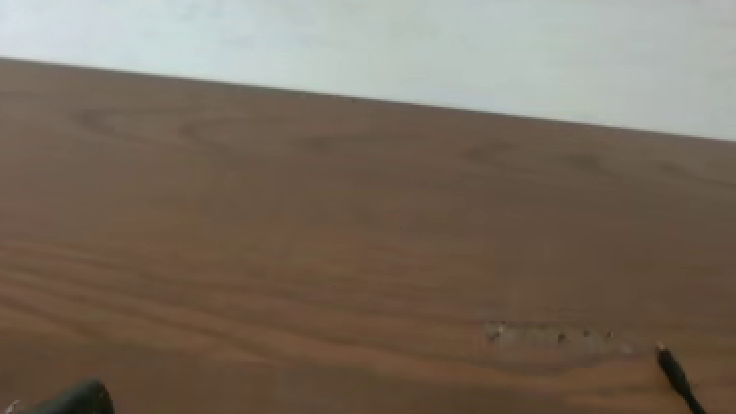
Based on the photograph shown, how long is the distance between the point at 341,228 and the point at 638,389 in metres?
0.207

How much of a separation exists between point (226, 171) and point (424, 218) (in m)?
0.153

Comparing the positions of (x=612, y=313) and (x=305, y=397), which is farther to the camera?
(x=612, y=313)

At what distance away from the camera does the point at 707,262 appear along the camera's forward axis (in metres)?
0.414

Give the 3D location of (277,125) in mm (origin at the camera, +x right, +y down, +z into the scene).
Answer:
(-75, -69, 555)

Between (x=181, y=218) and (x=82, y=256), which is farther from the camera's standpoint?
(x=181, y=218)

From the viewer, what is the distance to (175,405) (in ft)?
0.993

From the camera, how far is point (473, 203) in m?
0.465

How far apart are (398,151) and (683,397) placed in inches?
11.42

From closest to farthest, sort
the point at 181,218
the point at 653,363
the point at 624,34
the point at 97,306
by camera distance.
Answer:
the point at 653,363 → the point at 97,306 → the point at 181,218 → the point at 624,34

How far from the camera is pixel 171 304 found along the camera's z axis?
363 millimetres

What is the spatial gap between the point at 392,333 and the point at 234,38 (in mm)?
367

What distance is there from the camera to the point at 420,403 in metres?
0.307

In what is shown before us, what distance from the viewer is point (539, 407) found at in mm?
306

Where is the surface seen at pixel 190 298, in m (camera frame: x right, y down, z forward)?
(-0.097, 0.051, 0.366)

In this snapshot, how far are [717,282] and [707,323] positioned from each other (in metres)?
0.047

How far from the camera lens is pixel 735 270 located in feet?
1.332

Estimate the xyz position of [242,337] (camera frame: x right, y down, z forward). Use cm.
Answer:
(-6.5, 6.8, 34.1)

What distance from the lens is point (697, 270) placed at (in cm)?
40.4

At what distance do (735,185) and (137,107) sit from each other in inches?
20.08

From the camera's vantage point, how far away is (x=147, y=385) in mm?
313

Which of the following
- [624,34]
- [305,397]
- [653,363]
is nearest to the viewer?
[305,397]

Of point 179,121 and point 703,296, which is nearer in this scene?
point 703,296
